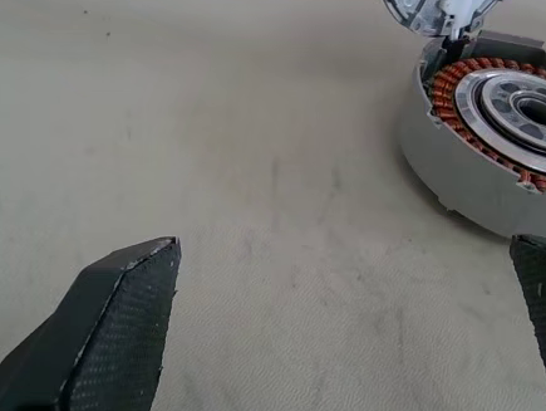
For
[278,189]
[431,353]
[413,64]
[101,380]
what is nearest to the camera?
[101,380]

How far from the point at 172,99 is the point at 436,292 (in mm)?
110

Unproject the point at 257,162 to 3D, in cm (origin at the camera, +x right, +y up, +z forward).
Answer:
(-0.5, 1.4, 16.2)

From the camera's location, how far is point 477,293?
13.6cm

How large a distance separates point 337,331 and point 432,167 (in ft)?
0.208

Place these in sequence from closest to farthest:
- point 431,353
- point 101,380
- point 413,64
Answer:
point 101,380 → point 431,353 → point 413,64

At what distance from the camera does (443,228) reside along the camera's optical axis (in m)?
0.152

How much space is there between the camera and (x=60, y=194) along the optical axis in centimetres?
14.4

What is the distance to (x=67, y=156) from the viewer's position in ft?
0.505

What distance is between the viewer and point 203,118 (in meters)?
0.172

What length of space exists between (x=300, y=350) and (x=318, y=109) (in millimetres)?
95

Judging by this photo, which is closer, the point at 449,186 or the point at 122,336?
the point at 122,336

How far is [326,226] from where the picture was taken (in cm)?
14.7

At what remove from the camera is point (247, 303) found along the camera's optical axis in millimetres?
127

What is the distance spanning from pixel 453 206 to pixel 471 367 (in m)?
0.052

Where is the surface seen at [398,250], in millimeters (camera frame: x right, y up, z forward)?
(37, -13, 144)

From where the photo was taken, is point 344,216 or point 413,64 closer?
point 344,216

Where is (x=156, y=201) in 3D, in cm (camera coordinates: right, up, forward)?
(-3.4, 0.1, 14.6)

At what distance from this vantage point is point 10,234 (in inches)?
5.27

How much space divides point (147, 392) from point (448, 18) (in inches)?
5.82

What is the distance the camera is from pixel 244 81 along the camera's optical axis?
0.189 meters

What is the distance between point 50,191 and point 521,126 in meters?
0.145
